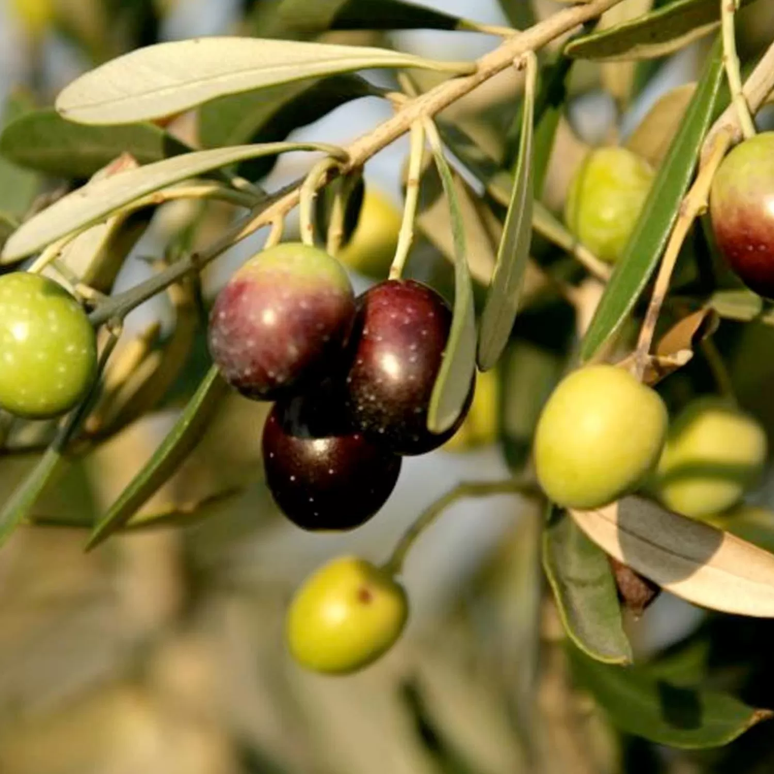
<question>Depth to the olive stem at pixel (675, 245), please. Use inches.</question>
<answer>About 12.0 in.</answer>
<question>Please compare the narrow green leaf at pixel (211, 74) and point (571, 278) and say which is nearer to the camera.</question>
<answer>The narrow green leaf at pixel (211, 74).</answer>
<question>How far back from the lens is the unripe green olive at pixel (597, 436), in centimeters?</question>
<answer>About 29.5 cm.</answer>
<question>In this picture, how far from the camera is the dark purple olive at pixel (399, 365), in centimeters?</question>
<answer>About 28.9 cm.</answer>
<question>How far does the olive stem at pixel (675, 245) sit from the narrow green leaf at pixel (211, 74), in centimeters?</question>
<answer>About 6.0 cm.</answer>
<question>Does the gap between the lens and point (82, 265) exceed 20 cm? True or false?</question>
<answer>True.</answer>
